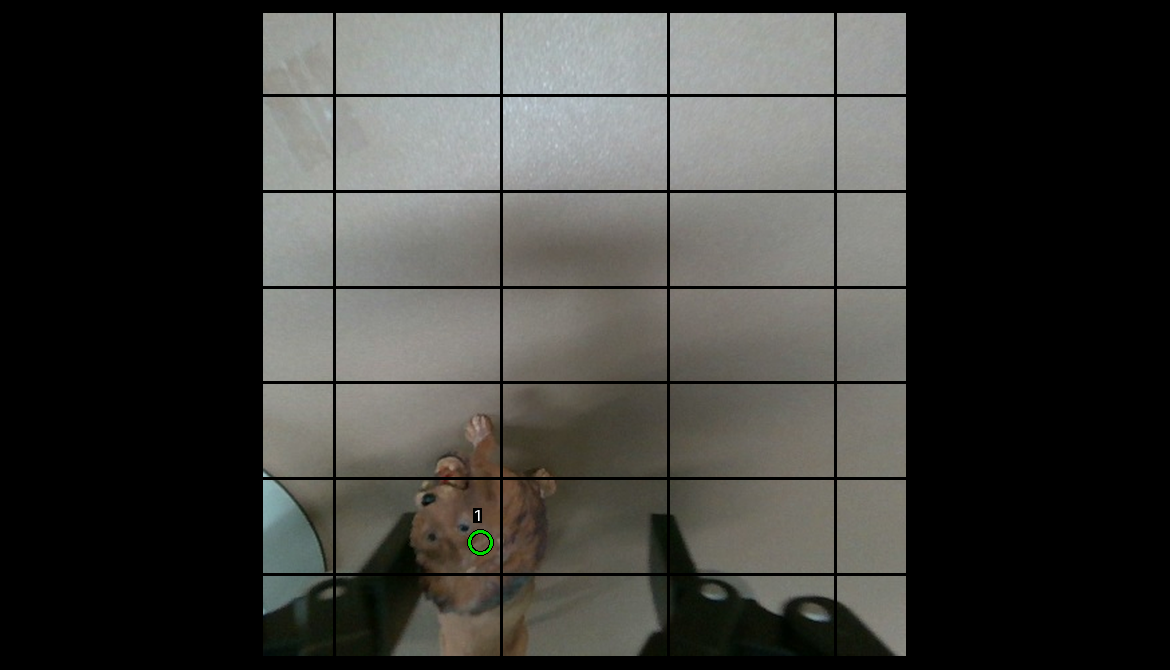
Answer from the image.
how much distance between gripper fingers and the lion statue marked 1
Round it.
4 centimetres away.
